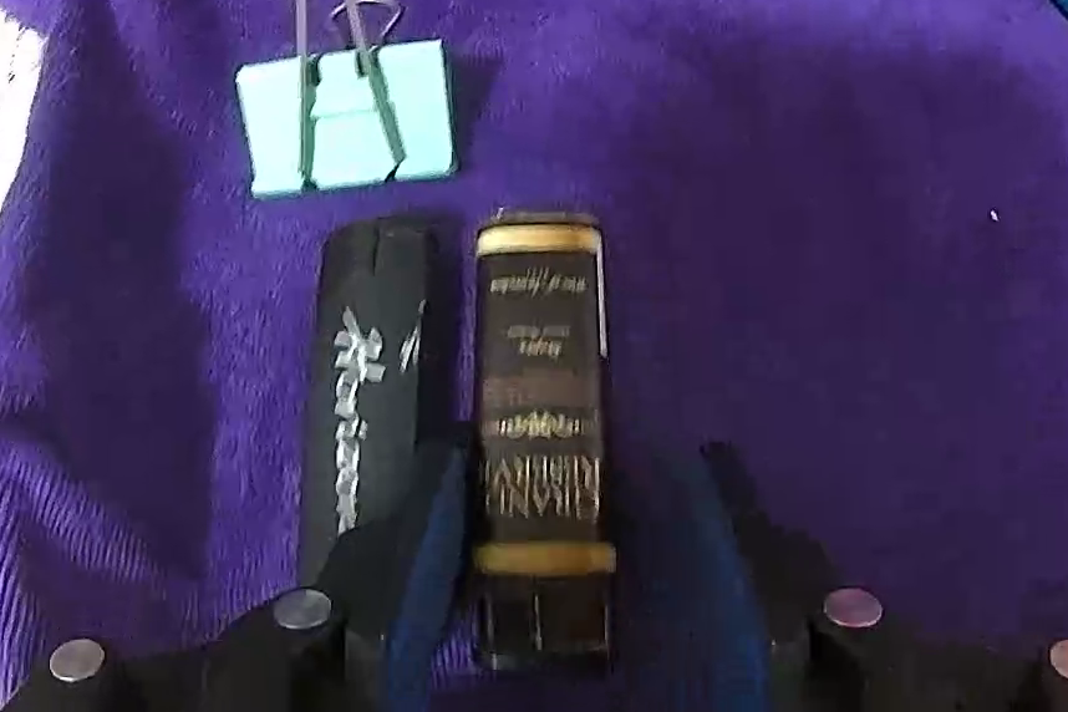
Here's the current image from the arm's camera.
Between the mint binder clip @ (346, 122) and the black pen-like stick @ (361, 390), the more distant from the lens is the mint binder clip.
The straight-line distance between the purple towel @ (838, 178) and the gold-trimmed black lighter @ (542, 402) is 0.079 metres.
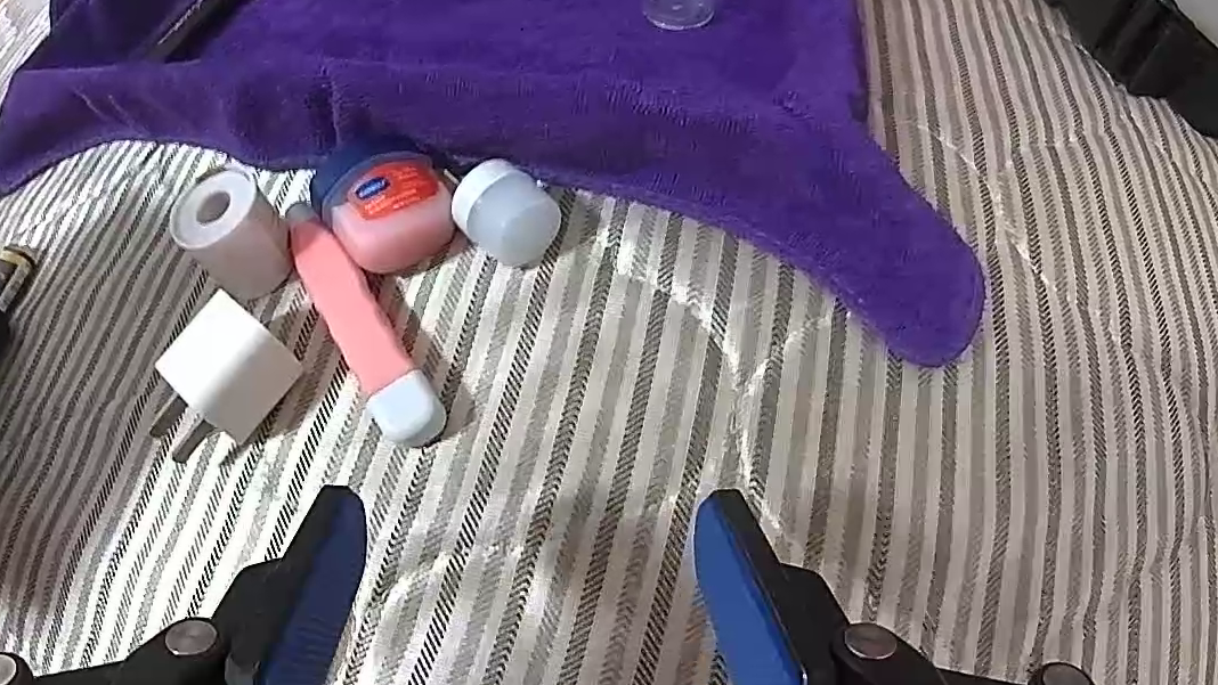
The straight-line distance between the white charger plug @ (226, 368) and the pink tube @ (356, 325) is 0.036 metres.
